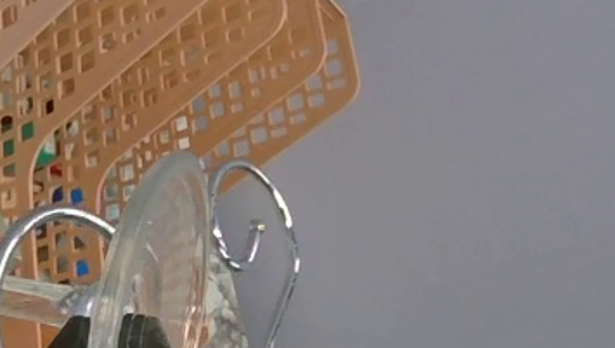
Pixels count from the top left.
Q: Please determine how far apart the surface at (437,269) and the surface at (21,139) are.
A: 569 mm
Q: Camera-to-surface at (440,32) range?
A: 951 mm
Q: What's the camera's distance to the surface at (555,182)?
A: 907 mm
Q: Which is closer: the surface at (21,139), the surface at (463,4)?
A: The surface at (21,139)
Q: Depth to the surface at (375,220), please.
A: 975 mm
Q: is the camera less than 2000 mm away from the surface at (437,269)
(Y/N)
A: Y
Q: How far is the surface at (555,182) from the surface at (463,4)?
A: 230 mm
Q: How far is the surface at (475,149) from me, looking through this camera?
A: 936 mm
